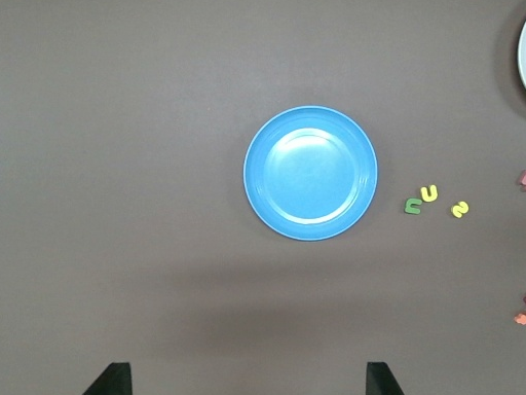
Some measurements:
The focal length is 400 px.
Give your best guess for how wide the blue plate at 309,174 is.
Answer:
It measures about 196 millimetres.
